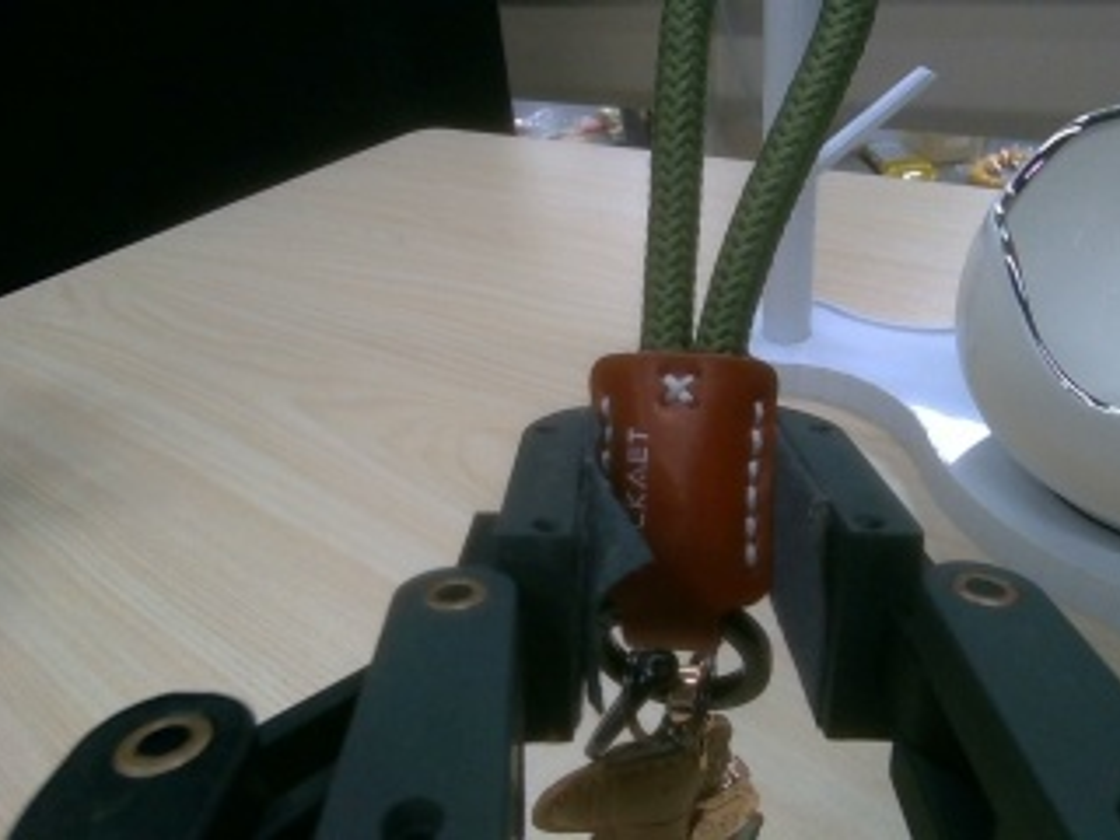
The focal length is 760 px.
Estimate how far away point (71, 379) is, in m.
0.37
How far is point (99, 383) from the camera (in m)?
0.37
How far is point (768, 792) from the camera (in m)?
0.18
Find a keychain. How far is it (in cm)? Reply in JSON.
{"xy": [684, 393], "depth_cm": 8.0}
